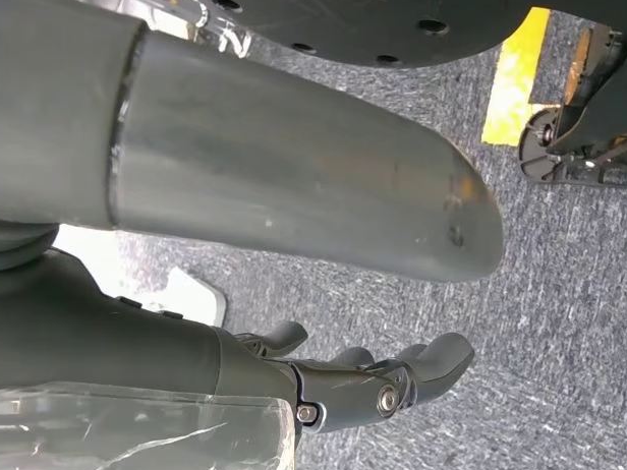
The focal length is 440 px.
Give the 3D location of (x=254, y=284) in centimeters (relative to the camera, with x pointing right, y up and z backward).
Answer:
(-14.1, -12.2, -109.6)

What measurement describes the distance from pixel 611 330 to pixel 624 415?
10.4 centimetres

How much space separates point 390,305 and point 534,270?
267 mm

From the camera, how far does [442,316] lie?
0.699 metres

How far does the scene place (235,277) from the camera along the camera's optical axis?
3.809 feet

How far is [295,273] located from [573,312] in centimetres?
57.6

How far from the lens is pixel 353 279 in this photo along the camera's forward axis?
0.849 m

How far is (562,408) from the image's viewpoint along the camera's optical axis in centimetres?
55.0

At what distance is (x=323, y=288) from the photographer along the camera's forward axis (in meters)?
0.912

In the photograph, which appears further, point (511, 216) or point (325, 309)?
point (325, 309)

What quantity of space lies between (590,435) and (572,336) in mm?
126

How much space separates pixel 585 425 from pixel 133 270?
1532mm

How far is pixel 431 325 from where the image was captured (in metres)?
0.714

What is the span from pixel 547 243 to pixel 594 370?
0.176 meters

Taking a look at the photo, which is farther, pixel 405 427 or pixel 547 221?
pixel 405 427

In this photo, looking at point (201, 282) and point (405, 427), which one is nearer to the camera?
point (405, 427)

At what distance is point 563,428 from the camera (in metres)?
0.547

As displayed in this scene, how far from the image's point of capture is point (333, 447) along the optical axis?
2.795 ft

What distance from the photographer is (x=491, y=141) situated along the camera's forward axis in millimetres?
657

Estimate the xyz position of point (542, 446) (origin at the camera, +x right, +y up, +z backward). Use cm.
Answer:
(31.2, -28.9, -56.4)

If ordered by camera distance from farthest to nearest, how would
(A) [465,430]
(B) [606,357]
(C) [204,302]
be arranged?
(C) [204,302], (A) [465,430], (B) [606,357]

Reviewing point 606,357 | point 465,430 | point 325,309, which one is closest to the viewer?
point 606,357

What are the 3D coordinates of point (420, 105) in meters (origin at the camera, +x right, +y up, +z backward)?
(0.190, 0.229, -0.763)
